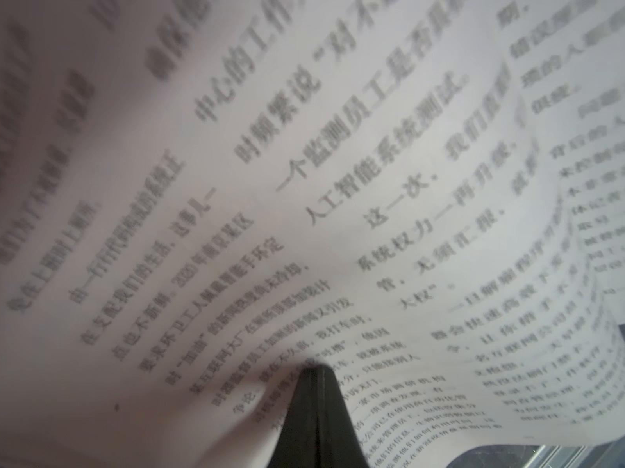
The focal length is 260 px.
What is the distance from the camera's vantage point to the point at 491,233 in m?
0.068

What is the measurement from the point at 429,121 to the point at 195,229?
60 millimetres

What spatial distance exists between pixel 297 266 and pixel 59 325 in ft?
0.210

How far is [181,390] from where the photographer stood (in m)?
0.085

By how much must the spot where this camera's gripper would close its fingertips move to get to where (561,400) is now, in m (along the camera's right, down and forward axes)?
(0.092, 0.009, 0.002)

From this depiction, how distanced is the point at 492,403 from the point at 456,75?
0.377ft

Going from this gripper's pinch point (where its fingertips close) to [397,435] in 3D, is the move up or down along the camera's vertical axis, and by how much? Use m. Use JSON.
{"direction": "down", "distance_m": 0.034}

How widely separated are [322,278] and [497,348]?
0.209 feet

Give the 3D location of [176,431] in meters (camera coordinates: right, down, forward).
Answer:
(-0.045, 0.062, 0.089)

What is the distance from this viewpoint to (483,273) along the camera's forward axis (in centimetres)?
7.2

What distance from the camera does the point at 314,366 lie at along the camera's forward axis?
0.094 m

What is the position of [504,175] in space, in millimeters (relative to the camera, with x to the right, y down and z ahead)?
(48, -14, 64)

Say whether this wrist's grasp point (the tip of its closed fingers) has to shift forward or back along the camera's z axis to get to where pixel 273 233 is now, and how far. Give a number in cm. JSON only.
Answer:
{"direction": "back", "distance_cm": 2.7}

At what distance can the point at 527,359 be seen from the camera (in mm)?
88

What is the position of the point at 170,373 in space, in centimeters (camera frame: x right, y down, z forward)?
(-4.4, 4.1, 8.3)

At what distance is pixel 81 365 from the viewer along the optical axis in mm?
75

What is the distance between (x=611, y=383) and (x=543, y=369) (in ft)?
0.113

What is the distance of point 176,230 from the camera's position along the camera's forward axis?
6.7cm

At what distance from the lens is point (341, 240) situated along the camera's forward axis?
6.8 centimetres

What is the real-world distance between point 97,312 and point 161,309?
0.016 meters

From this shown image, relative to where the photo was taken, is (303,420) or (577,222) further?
(577,222)

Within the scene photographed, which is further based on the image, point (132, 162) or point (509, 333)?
point (509, 333)

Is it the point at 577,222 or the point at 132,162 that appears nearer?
the point at 132,162

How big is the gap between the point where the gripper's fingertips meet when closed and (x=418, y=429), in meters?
0.061

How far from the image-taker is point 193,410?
3.49 inches
